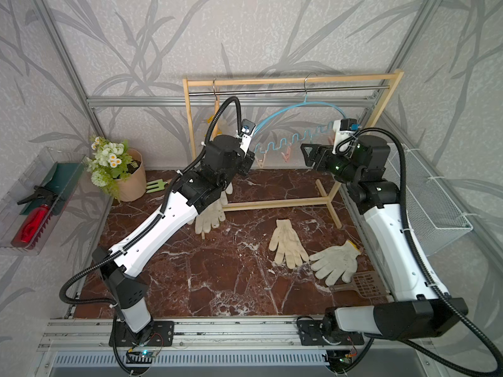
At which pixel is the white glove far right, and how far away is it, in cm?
(331, 262), 90.6 cm
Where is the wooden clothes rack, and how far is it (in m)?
(398, 74), 0.638 m
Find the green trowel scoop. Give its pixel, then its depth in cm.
(58, 182), 73.9 cm
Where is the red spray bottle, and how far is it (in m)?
(34, 223), 0.608 m
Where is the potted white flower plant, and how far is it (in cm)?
(119, 169), 88.8 cm
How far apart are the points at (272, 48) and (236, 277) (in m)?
0.849
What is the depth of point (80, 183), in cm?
76.8
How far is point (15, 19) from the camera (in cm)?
65.1
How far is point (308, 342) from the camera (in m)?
0.729
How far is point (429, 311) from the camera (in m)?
0.382
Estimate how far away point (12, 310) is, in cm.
64.5
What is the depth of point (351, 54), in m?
0.847
